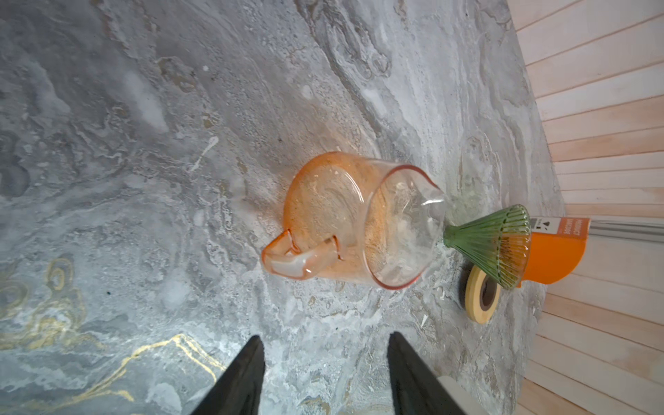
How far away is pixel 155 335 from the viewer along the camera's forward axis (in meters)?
0.153

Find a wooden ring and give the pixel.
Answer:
(480, 294)

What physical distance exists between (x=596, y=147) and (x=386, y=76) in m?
0.592

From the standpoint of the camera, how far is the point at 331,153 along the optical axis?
7.97 inches

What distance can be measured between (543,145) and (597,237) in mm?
391

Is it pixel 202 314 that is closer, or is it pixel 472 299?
pixel 202 314

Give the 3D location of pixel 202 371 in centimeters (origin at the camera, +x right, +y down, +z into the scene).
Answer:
(-9.0, 10.8, 17.0)

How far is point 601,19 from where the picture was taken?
35.2 cm

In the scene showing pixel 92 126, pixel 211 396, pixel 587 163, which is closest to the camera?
pixel 211 396

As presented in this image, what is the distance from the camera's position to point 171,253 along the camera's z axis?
6.05 inches

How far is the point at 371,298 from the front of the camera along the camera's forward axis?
262mm

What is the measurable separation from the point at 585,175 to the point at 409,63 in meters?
0.640

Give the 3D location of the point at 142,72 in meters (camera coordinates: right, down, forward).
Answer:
(-0.109, -0.078, 0.138)

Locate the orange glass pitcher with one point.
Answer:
(345, 219)

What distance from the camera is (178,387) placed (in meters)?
0.163

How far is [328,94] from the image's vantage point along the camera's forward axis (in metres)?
0.209

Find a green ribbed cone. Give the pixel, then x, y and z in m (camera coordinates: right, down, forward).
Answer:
(492, 244), at (0.183, 0.032, 0.256)

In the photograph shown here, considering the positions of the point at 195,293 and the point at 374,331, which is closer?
the point at 195,293

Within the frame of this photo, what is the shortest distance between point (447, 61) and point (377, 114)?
0.493 feet

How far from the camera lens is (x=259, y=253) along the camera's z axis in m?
0.186
